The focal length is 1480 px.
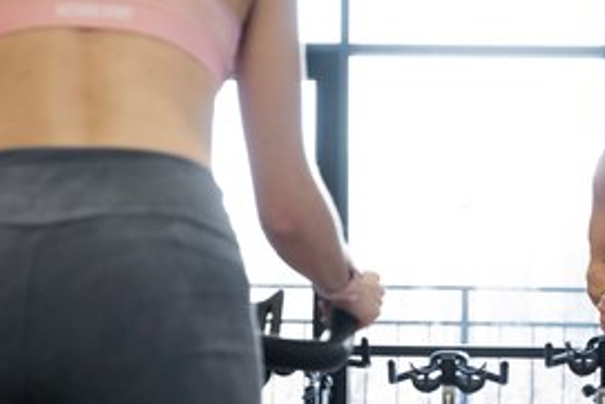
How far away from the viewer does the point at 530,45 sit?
680cm

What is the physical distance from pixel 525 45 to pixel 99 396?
5807 mm

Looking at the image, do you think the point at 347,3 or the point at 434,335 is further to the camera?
the point at 434,335

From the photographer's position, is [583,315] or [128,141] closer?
[128,141]

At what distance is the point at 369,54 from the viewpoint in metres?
6.87

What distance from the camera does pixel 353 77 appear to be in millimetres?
6888

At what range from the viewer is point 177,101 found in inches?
50.7

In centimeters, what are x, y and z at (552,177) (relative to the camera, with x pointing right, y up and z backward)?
(125, 13, -736)

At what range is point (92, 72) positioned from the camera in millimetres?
1263

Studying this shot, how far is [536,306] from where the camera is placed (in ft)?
26.9

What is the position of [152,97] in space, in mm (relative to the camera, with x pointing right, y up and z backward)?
(-125, 88, -1270)

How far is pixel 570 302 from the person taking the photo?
319 inches

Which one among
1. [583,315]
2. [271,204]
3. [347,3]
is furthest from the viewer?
[583,315]

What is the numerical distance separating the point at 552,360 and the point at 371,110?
179 centimetres

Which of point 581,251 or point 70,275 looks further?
point 581,251

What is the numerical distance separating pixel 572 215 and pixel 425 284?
121 cm

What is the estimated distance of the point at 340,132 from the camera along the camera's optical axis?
6864 mm

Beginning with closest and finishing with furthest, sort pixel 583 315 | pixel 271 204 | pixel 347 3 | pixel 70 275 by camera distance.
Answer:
pixel 70 275
pixel 271 204
pixel 347 3
pixel 583 315

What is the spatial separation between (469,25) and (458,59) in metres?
0.16

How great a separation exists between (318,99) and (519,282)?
68.3 inches

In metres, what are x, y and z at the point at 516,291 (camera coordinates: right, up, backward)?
(1.18, -0.49, -8.13)

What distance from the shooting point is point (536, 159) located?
291 inches

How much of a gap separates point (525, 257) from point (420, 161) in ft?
3.35
